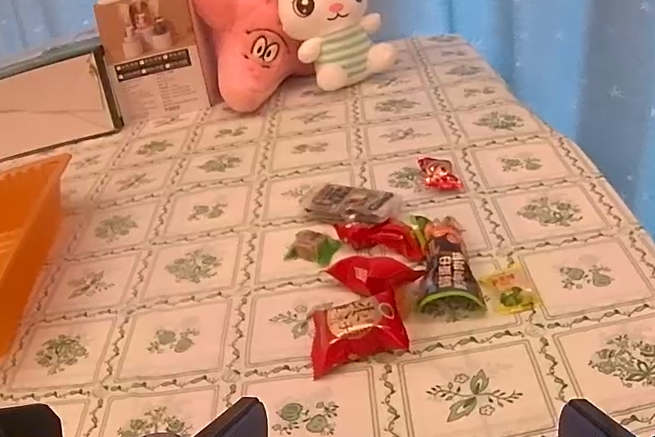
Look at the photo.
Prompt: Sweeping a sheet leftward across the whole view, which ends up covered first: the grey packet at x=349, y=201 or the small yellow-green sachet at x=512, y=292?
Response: the small yellow-green sachet

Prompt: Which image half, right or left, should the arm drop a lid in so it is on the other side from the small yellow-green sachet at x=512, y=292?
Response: left

